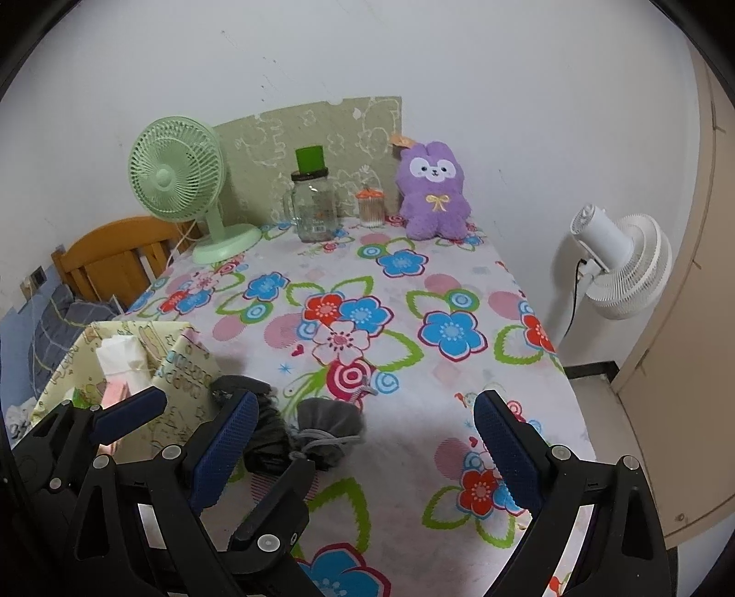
Query: Checking: how far is the spot at (339, 468) from my camera right now, in millimetres? Roughly is fine. Just the number.
Result: 206
Query: I want to know how far the spot at (509, 322) is from the camera. Report lengths in millimetres. Roughly is fine. Just the number.
Result: 322
Query: Q: distance between the spot at (452, 189) and the spot at (339, 468), in millimetres? Roughly is fine. Just the number.
Result: 491
